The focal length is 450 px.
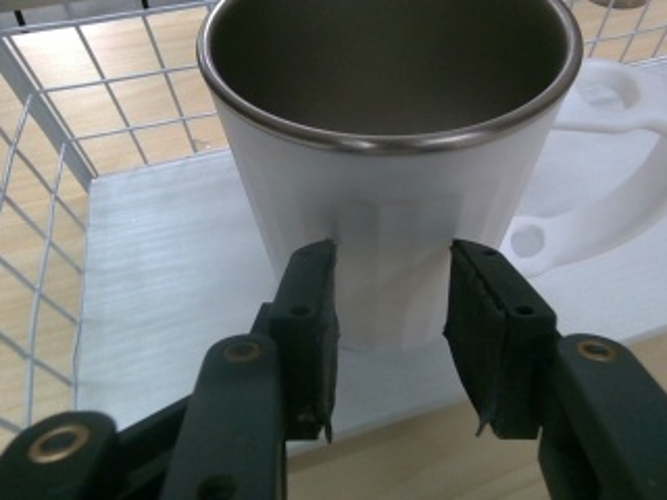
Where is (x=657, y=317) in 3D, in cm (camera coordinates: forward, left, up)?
(16.6, -12.3, -2.6)

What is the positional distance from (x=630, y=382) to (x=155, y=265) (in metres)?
0.177

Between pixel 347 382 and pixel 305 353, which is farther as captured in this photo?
pixel 347 382

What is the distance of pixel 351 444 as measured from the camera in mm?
160

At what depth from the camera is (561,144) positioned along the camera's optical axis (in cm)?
22.4

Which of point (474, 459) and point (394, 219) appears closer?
point (394, 219)

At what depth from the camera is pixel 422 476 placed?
6.02 inches

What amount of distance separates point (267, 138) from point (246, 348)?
37 mm

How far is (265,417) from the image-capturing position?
56mm

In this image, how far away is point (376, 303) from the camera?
0.125 meters

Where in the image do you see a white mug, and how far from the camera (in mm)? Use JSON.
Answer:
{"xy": [399, 188], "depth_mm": 83}

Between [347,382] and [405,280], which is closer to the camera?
[405,280]

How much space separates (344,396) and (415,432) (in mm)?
30

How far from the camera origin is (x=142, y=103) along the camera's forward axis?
0.284 metres

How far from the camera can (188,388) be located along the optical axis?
16.1cm

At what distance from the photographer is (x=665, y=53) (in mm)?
283

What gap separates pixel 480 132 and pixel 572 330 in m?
0.121

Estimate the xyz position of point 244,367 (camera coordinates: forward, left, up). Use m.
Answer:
(0.066, 0.013, -0.017)
